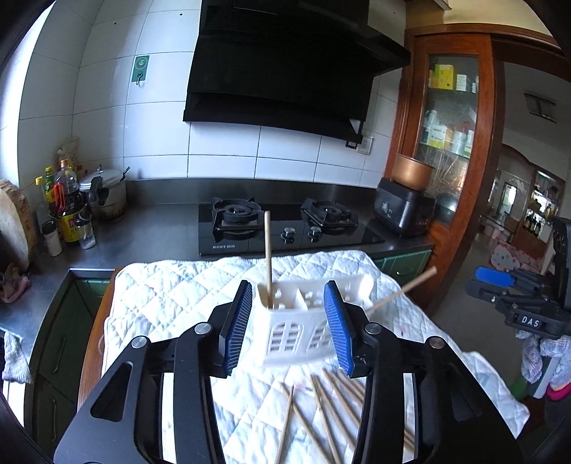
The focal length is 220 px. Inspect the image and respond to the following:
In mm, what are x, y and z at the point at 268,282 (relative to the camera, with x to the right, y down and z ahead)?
(-27, 73, 302)

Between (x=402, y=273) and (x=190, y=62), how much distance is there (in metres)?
1.397

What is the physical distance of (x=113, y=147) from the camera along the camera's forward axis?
0.722 metres

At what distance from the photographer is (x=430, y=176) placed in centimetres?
90.1

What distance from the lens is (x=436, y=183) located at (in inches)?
41.45

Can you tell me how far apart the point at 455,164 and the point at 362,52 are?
29.80 inches

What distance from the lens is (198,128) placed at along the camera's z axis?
2.812 feet

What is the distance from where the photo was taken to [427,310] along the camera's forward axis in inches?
42.97

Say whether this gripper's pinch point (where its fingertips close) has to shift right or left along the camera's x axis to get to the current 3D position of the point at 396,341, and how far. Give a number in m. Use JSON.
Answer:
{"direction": "right", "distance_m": 0.040}

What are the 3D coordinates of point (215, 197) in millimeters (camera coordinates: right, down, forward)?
(-347, -159, 1009)

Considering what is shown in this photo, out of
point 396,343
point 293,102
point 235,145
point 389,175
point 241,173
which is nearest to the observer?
point 396,343

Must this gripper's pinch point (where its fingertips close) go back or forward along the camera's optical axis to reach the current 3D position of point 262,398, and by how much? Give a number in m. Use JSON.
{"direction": "forward", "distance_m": 0.132}

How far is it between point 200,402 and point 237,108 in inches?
38.92

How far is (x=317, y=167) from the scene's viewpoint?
1157mm

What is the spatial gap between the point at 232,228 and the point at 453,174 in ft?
3.805

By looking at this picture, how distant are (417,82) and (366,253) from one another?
114.9cm

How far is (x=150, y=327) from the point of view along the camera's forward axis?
331 millimetres

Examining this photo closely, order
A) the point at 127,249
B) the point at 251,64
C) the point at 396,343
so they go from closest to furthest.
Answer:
the point at 396,343 < the point at 127,249 < the point at 251,64

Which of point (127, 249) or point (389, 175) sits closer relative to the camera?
point (127, 249)

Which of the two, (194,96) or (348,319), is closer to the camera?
(348,319)

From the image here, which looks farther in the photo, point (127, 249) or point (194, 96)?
point (194, 96)

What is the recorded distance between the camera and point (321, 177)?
1.193 m

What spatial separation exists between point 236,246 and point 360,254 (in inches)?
16.12

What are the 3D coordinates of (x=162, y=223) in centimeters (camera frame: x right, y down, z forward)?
(-48.7, -2.9, 75.3)

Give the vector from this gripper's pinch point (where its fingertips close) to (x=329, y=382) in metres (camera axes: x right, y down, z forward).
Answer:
(0.069, 0.216, 0.167)

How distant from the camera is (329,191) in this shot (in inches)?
48.05

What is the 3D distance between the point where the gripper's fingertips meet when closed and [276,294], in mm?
201
